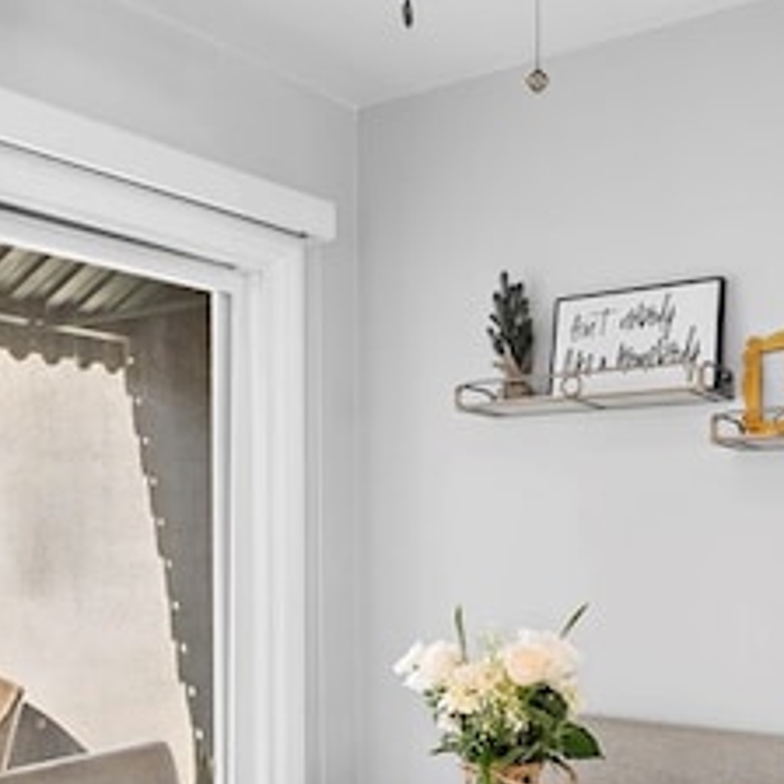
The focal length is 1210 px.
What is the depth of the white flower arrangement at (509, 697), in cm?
191.4
